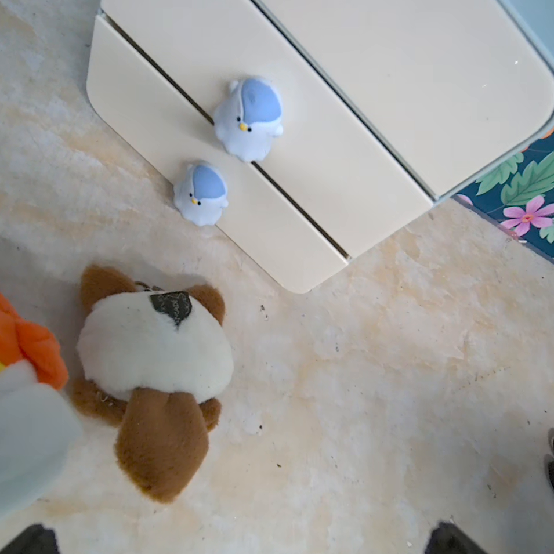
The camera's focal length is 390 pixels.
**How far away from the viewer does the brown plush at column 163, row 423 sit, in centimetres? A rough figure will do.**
Looks like 17cm.

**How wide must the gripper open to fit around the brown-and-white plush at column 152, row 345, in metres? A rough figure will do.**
Looks like 0.07m.

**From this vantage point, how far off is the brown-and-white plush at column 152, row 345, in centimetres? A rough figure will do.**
Roughly 17cm from the viewpoint.

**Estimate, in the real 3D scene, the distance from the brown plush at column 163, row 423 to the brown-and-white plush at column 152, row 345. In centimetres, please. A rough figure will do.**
About 3cm apart.

